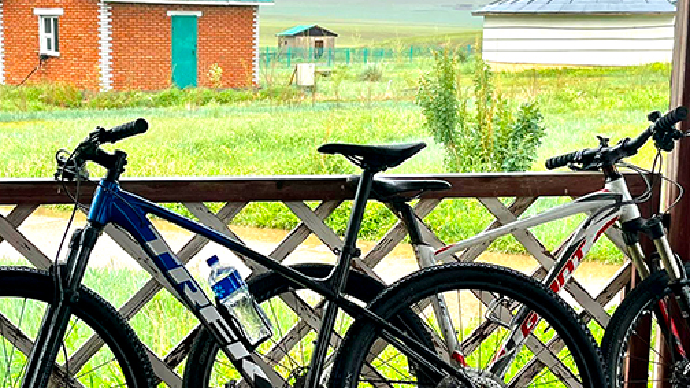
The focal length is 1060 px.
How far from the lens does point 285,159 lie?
6.07 m

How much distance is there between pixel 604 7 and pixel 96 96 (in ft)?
7.67

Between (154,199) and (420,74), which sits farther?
(420,74)

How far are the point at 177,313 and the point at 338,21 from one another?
2247 mm

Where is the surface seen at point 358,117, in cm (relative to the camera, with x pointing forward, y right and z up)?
(622, 7, 45)

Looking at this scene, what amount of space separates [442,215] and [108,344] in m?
3.46

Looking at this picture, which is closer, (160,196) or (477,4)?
(160,196)

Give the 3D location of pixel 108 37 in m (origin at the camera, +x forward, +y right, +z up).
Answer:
(4.61, -1.03, 0.69)

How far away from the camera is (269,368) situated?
2221 millimetres

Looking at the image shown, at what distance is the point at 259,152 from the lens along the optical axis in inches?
238

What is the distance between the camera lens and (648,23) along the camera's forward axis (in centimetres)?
483

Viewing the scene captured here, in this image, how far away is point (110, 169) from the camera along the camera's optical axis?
1982 mm

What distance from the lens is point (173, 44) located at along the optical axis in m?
4.89

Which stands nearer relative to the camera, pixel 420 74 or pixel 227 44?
pixel 227 44

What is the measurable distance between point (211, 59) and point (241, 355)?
3.24 meters

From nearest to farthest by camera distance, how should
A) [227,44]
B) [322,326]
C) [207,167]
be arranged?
[322,326], [227,44], [207,167]

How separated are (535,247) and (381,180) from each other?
507mm

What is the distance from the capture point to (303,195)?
7.48 feet

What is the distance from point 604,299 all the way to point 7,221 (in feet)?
4.52

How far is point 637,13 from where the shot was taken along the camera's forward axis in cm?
473

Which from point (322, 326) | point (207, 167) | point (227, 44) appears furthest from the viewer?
point (207, 167)

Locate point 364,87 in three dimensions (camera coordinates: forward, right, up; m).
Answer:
(6.09, 0.11, 0.61)

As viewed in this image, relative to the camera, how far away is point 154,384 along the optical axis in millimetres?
2042
